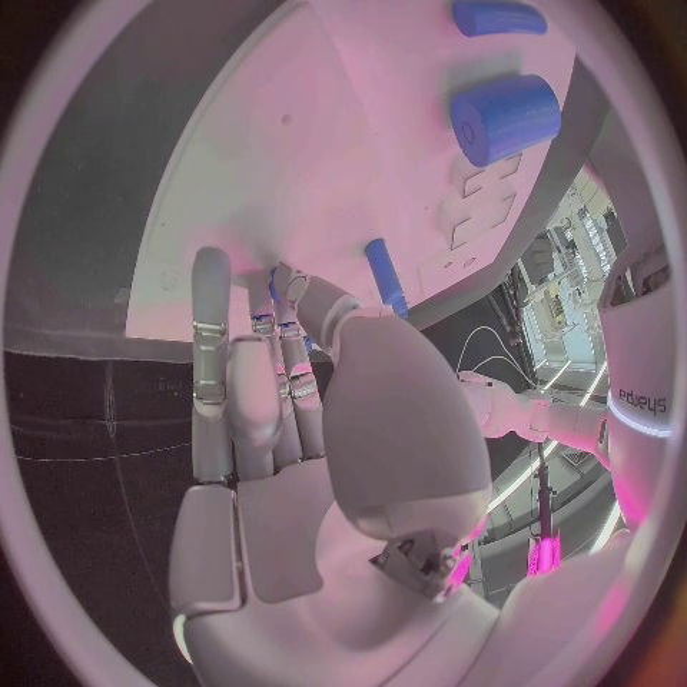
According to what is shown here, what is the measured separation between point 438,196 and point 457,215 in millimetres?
19

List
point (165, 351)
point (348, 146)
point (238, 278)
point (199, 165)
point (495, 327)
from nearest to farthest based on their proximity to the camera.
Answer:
point (199, 165), point (348, 146), point (238, 278), point (165, 351), point (495, 327)

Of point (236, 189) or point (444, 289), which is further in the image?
point (444, 289)

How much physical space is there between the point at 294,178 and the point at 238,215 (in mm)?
35

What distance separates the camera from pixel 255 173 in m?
0.074

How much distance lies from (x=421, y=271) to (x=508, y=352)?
0.705m

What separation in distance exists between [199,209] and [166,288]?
0.210 ft

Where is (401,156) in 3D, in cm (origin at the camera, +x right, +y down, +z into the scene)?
(3.8, -8.6, 8.8)

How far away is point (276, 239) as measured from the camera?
4.59 inches

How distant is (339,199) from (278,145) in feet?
0.159

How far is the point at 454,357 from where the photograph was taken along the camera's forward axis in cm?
69.5

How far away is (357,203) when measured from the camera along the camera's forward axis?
0.112 metres

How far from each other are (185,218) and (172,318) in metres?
0.094

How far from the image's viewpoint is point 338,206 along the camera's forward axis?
11.0 cm

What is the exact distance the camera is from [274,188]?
0.279 feet

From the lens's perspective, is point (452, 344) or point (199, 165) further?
point (452, 344)

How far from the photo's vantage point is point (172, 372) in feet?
1.795

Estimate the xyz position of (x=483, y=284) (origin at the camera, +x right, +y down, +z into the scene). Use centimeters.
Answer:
(39.9, -12.7, 42.5)

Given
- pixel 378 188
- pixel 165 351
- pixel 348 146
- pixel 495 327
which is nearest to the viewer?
pixel 348 146

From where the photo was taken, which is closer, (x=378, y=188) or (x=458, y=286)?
(x=378, y=188)

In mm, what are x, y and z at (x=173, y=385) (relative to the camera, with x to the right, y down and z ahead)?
(-585, 125, 541)

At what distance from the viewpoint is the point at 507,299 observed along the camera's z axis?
24.40 inches

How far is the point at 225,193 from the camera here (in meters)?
0.075
